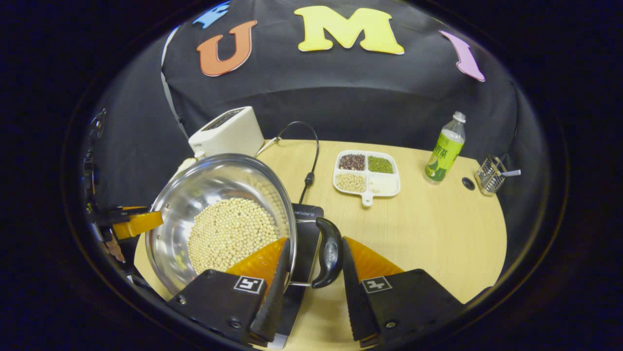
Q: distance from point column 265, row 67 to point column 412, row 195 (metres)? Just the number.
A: 0.672
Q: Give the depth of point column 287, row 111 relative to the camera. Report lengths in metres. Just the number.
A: 0.574
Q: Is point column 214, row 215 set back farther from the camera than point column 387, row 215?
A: no
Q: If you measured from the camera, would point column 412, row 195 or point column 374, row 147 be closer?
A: point column 412, row 195
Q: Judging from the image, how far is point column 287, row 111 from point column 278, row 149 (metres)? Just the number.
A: 0.209
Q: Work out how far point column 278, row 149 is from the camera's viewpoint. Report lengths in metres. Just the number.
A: 0.505
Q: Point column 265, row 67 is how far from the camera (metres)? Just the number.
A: 0.422
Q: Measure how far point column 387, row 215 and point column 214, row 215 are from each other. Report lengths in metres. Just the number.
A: 0.335
